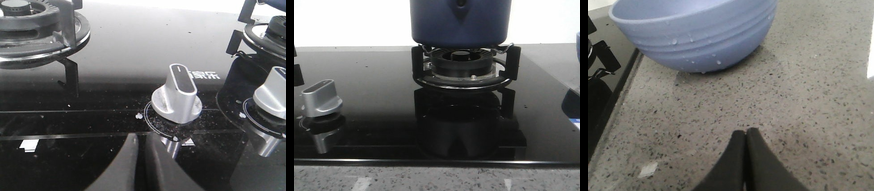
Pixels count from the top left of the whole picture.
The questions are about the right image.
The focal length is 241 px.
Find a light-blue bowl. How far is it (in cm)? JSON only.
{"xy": [699, 14], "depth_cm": 15.6}
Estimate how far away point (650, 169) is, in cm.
15.8
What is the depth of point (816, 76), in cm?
19.4
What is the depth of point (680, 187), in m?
0.143
